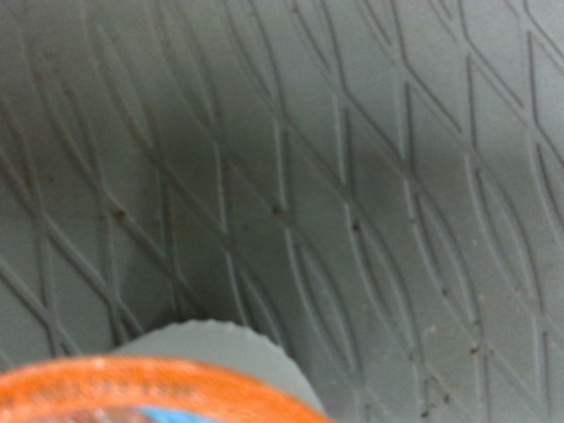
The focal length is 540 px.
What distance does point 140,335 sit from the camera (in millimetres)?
84

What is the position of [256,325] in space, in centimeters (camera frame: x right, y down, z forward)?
(-0.5, 1.8, 8.5)

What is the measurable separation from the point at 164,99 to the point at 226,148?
12mm

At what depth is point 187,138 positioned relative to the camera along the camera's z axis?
83mm

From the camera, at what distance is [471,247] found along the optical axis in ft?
0.277

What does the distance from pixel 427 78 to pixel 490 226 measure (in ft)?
0.082

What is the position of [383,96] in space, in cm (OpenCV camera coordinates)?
(1.4, -1.8, 8.3)

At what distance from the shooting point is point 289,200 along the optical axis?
0.084m

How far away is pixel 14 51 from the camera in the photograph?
0.081m

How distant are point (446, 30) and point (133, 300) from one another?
6.3 cm

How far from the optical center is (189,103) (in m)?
0.082

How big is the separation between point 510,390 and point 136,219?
64 mm

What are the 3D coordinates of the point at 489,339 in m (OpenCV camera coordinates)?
(0.031, 0.020, 0.085)

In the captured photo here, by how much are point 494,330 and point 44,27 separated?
0.083 m

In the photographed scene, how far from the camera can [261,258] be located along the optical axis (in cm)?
8.4

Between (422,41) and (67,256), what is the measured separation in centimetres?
6.3

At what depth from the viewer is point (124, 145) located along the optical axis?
8.2cm

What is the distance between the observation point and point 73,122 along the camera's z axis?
0.082 metres
